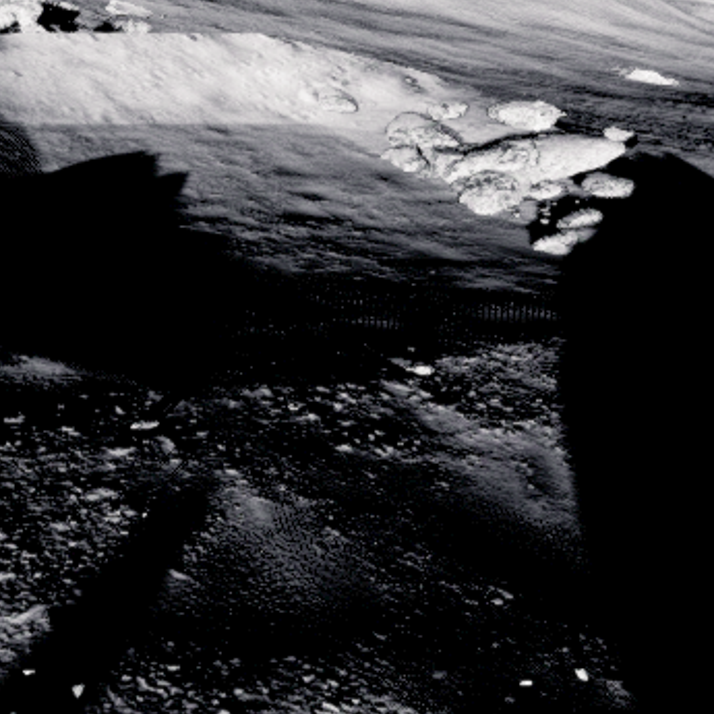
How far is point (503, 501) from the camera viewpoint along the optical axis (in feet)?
13.3

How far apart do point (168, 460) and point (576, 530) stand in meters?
2.37

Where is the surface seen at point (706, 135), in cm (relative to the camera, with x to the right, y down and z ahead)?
(1798, -1147, 3320)

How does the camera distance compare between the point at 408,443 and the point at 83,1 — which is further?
the point at 83,1

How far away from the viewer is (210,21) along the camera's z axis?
50.1 meters

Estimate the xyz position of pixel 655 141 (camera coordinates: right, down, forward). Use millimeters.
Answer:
(13649, -9933, 29577)

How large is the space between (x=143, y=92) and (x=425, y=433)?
39.7 ft

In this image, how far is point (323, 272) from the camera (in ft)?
24.7

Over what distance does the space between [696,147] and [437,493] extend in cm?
3101

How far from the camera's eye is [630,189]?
10076 mm

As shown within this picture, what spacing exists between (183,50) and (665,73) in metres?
74.9

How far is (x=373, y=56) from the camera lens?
4988cm

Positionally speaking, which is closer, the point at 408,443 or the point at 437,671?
the point at 437,671

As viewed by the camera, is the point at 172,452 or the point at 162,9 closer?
the point at 172,452

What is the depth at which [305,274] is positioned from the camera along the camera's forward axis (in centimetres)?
742

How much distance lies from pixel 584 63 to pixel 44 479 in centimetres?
7781

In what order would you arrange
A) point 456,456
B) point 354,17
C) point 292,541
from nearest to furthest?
point 292,541
point 456,456
point 354,17

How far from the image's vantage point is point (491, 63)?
57736 millimetres

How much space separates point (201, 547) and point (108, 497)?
616 mm

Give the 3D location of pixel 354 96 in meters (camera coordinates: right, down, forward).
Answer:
(-0.05, -6.26, 15.24)

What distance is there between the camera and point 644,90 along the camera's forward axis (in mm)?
55598

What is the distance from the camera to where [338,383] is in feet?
15.7

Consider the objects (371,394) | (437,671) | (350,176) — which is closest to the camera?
(437,671)
